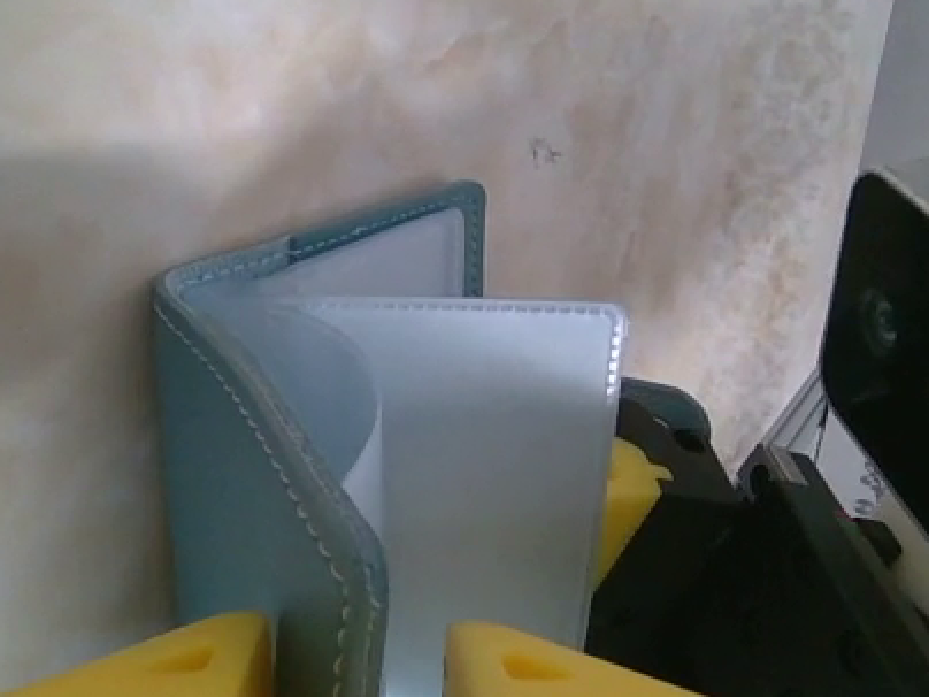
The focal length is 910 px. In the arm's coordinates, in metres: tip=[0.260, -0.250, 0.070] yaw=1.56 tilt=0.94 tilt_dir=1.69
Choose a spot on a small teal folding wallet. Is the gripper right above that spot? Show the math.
Small teal folding wallet: at (375, 426)
Where the gripper would land: (33, 494)
Offset right in the image ≈ 0.033 m
Offset up in the image ≈ 0.008 m
Image right, in the arm's axes = (cos(yaw), sin(yaw)) = (cos(1.56), sin(1.56)) = (0.011, 1.000)
Image up, in the arm's axes = (-sin(yaw), cos(yaw)) = (-1.000, 0.011)
Move = offset right * image right + offset up * image up = 0.033 * (0.011, 1.000) + 0.008 * (-1.000, 0.011) = (-0.008, 0.033) m
Goal = tip + move = (0.260, -0.250) + (-0.008, 0.033) = (0.252, -0.217) m
Distance to move = sqrt((-0.008)^2 + 0.033^2) = 0.034 m
Lined up (within 0.02 m)? 0.034 >= 0.02, so no
